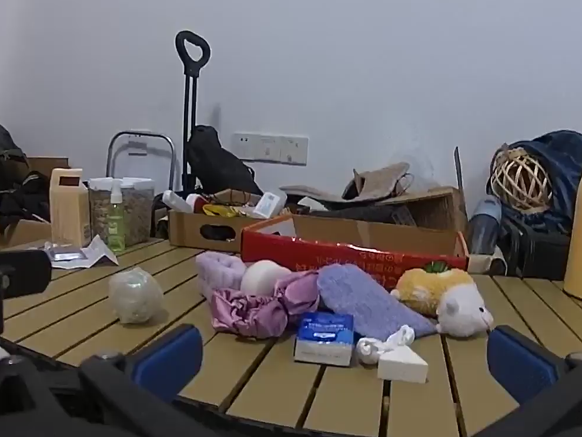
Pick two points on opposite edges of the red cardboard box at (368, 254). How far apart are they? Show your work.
Actual span ≈ 32.0 cm
Endpoints: (241, 241), (466, 264)
Span in pixels = √((466 − 241)² + (264 − 241)²) = 226 px
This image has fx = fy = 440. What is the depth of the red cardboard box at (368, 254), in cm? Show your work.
Depth = focal length × actual span ÷ span in pixels = 440 × 32.0 ÷ 226 = 62.3 cm
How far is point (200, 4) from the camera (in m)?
1.337
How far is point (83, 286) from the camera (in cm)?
51.9
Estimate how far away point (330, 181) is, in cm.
137.4
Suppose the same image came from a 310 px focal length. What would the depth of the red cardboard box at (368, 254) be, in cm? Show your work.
Depth = focal length × actual span ÷ span in pixels = 310 × 32.0 ÷ 226 = 43.9 cm
